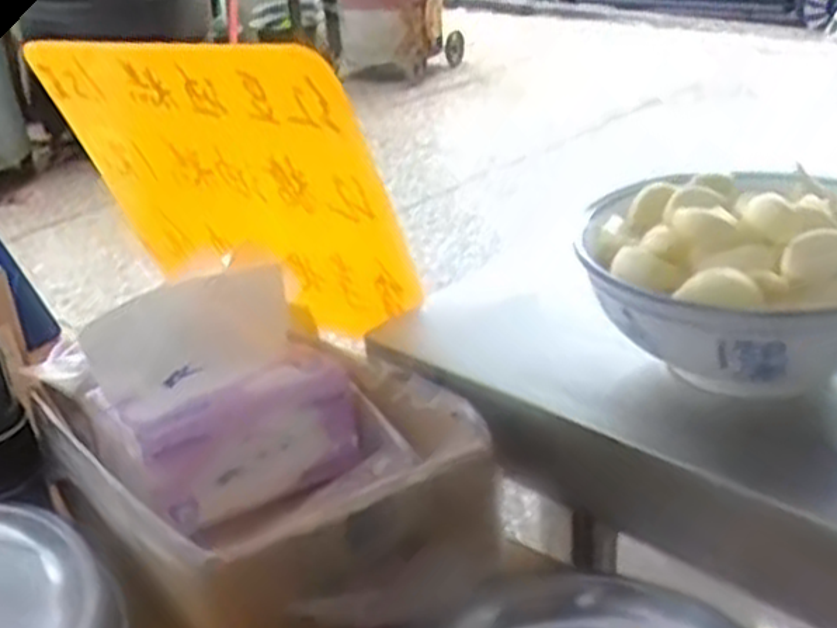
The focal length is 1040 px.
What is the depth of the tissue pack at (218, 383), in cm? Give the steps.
Opposite edges: (101, 458), (340, 365)
Actual span ≈ 13.1 cm
Apparent span = √((340 - 101)² + (458 - 365)²) = 256 px
Depth = focal length · actual span / apparent span = 1040 · 13.1 / 256 = 53.2 cm
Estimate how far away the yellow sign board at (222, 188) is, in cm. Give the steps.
Opposite edges: (26, 45), (421, 302)
Actual span ≈ 29.4 cm
Apparent span = √((421 - 26)² + (302 - 45)²) = 471 px
Depth = focal length · actual span / apparent span = 1040 · 29.4 / 471 = 64.9 cm
